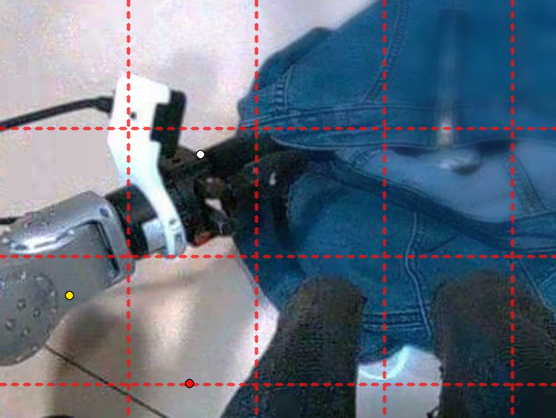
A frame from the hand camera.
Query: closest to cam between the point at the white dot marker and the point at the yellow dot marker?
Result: point at the yellow dot marker
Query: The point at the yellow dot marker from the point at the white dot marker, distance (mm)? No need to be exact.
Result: 128
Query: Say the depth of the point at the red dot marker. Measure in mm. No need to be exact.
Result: 530
